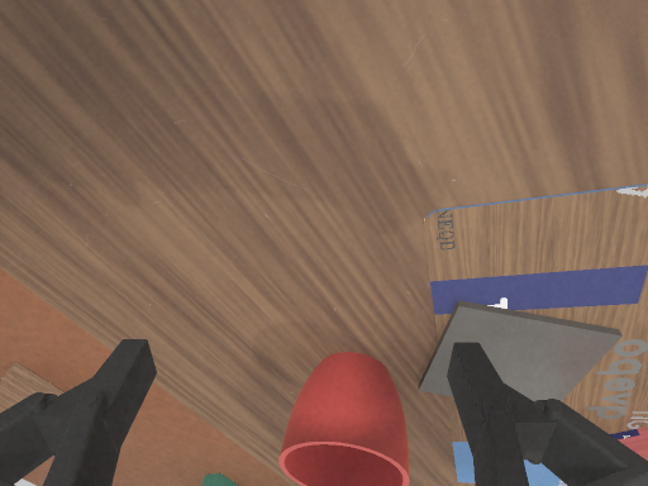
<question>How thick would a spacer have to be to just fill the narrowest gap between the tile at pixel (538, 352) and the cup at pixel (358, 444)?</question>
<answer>1.5 centimetres.</answer>
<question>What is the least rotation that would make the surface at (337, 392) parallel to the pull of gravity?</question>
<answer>8 degrees.</answer>
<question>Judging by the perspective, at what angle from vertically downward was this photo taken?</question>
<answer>40 degrees.</answer>
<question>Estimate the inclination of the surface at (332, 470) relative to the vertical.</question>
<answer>2 degrees.</answer>
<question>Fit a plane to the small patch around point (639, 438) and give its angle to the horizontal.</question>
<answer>90 degrees.</answer>
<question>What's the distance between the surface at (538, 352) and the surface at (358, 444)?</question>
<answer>10.6 centimetres.</answer>
